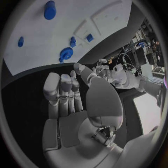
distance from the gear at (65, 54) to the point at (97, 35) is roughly 15.3 cm
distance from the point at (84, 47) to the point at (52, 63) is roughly 17.6 cm
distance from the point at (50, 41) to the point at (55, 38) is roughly 1.8 cm
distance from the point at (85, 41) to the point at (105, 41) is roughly 16.7 cm
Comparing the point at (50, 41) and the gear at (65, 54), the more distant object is the gear at (65, 54).
